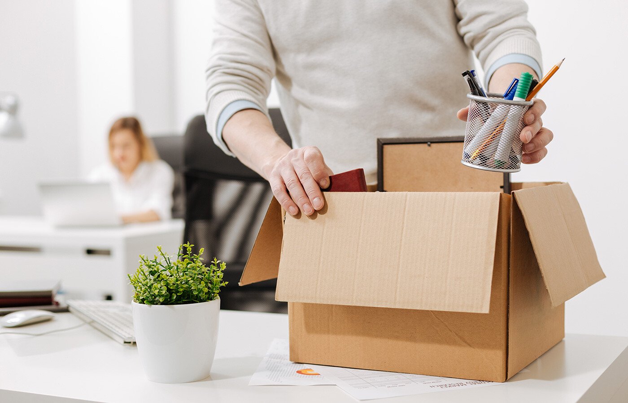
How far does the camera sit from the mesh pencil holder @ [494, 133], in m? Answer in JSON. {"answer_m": 1.30}
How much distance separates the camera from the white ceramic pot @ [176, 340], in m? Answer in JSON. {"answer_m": 1.33}
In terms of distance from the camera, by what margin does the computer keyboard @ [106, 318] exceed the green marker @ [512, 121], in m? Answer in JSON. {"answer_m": 0.42}
